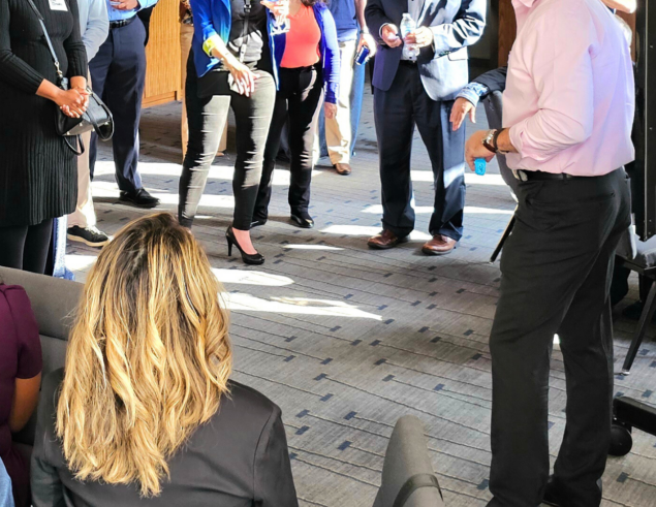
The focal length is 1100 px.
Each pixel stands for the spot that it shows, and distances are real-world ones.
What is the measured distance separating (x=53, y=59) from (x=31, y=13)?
196 mm

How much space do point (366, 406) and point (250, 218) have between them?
1.81 meters

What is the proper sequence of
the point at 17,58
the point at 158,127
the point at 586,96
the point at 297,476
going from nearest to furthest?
the point at 586,96 < the point at 297,476 < the point at 17,58 < the point at 158,127

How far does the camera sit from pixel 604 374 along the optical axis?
2.90 metres

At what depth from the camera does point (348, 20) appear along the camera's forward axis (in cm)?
723

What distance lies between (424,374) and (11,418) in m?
1.93

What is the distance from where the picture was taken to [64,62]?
4.23 metres

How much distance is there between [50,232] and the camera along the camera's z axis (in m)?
4.44

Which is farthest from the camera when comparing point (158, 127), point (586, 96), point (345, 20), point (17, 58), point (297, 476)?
point (158, 127)

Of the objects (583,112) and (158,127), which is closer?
(583,112)

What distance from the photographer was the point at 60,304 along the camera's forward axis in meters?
2.54

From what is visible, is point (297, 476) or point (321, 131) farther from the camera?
point (321, 131)

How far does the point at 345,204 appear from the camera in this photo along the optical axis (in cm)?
652

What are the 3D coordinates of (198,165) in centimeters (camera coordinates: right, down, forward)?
(-62, -42, 530)

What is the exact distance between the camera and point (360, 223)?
20.1 feet

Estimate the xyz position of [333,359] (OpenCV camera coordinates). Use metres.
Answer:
(0.02, 0.40, 4.16)

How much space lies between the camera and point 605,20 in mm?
2560

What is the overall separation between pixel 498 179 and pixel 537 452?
15.5 feet

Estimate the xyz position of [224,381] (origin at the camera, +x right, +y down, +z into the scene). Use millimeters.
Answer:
(-160, 198, 1714)

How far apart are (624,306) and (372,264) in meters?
1.26

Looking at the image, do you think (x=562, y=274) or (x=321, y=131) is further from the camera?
(x=321, y=131)

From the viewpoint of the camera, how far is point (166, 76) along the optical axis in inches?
381

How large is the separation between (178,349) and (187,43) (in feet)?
19.6
